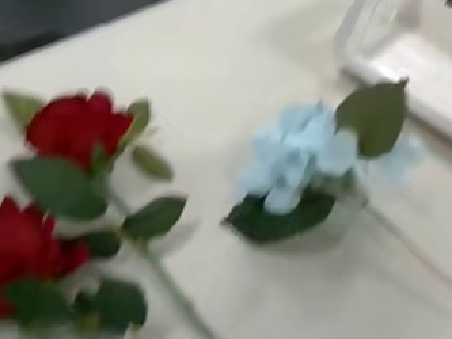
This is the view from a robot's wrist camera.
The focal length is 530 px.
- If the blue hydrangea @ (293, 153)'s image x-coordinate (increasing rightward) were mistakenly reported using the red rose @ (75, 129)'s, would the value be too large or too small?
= too small
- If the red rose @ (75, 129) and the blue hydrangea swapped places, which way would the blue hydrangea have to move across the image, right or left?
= left
